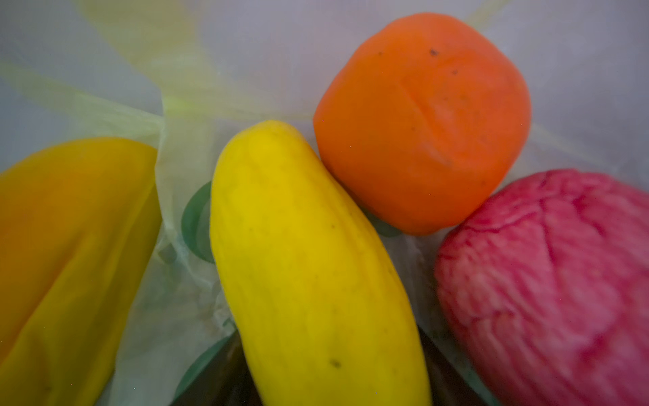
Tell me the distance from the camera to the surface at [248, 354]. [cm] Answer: about 6.6 cm
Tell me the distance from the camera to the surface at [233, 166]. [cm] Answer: about 7.2 cm
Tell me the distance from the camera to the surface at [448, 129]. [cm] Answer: about 6.6 cm
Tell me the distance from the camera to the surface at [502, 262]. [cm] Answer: about 6.4 cm
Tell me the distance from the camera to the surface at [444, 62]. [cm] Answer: about 6.8 cm
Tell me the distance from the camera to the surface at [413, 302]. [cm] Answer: about 10.2 cm
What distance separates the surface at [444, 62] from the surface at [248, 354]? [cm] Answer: about 9.9 cm
